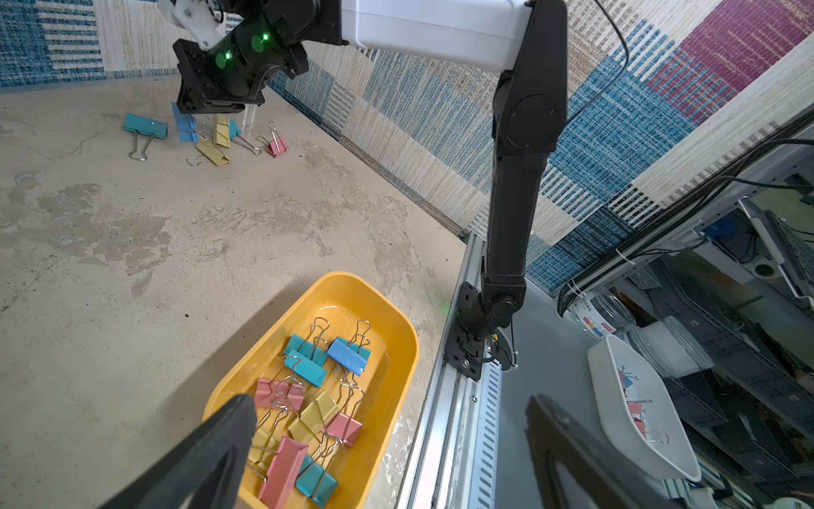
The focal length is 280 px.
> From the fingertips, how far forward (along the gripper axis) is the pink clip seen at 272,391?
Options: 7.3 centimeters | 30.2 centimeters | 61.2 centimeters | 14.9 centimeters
14.9 centimeters
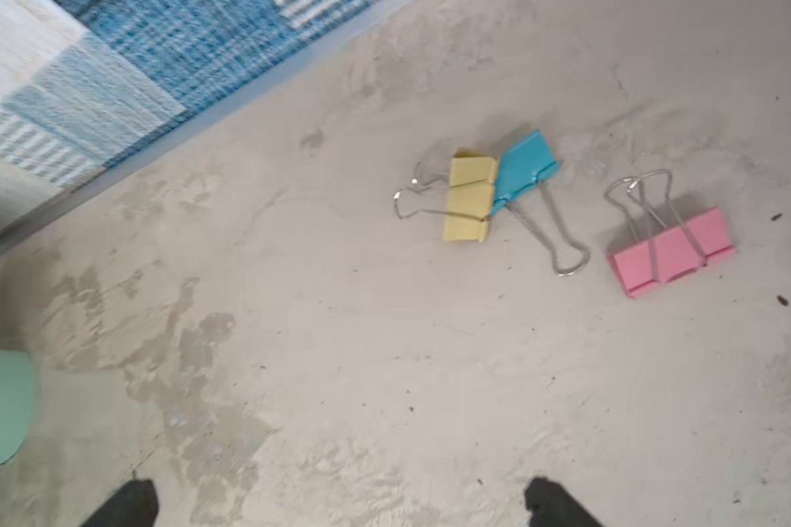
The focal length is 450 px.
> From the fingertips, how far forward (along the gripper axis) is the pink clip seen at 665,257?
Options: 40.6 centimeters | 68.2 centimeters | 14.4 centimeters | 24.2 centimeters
14.4 centimeters
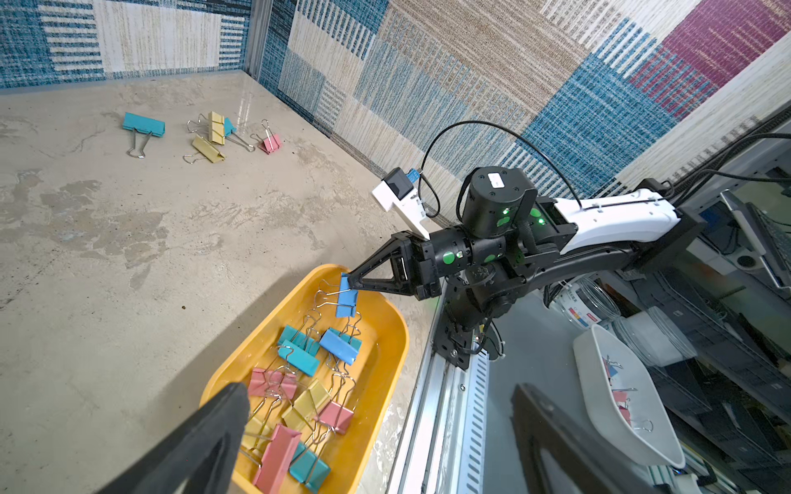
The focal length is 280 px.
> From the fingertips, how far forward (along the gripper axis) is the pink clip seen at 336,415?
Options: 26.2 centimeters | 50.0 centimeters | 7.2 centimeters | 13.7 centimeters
13.7 centimeters
